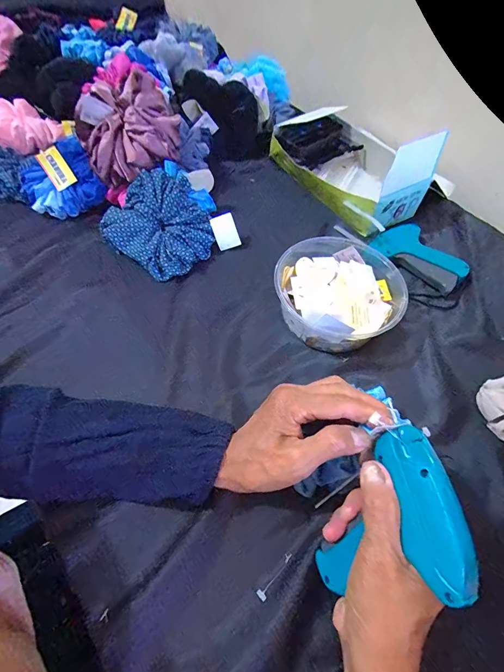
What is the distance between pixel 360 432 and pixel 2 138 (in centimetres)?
64.4

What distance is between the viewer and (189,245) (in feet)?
1.429

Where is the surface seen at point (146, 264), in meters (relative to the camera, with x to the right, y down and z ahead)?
(-0.134, -0.090, 0.427)

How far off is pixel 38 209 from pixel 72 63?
309mm

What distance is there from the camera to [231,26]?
36.11 inches

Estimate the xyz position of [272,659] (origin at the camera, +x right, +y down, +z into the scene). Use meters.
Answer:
(0.015, 0.232, 0.242)

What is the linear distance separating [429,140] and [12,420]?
0.549m

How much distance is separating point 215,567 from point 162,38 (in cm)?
78.1

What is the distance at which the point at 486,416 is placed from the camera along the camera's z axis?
34.4cm

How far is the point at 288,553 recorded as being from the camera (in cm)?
27.5

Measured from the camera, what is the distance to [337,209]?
48.9 cm

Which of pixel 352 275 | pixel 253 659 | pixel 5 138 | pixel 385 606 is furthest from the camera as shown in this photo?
pixel 5 138

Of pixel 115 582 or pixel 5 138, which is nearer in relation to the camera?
pixel 115 582

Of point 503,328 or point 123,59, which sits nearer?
point 503,328

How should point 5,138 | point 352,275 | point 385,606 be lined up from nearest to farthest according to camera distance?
point 385,606, point 352,275, point 5,138

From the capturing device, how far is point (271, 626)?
250 millimetres

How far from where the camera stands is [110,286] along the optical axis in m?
0.432

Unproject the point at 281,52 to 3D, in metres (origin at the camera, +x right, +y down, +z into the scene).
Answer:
(0.088, -0.861, 1.021)

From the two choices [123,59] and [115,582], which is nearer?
[115,582]

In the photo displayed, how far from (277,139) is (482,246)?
36.1 centimetres

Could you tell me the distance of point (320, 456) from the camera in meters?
0.231

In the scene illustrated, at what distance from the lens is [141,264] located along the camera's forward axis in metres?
0.428

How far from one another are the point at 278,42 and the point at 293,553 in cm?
127.0
